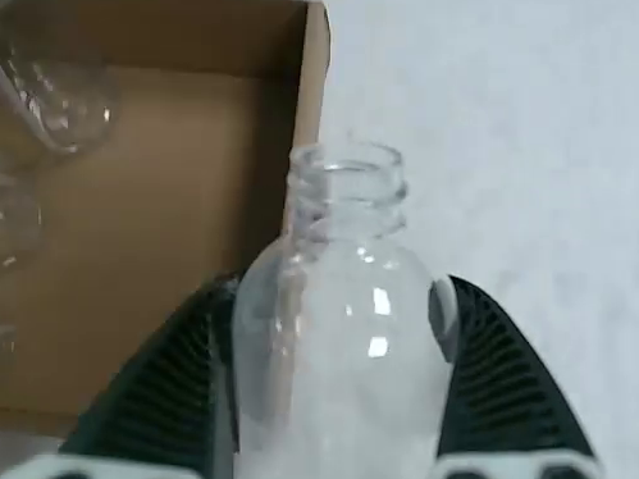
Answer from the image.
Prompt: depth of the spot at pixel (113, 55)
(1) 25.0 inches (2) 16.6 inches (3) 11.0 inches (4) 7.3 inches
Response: 3

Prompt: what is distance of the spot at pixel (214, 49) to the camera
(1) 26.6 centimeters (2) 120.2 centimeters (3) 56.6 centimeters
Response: 1

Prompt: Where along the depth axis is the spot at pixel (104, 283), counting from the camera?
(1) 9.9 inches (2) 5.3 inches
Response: 1

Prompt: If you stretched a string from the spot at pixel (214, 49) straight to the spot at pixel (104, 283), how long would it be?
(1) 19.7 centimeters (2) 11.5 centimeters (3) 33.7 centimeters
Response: 2

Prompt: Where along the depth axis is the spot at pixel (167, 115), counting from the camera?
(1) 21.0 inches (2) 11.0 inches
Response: 2

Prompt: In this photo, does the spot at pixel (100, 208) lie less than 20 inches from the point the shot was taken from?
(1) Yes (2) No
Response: 1

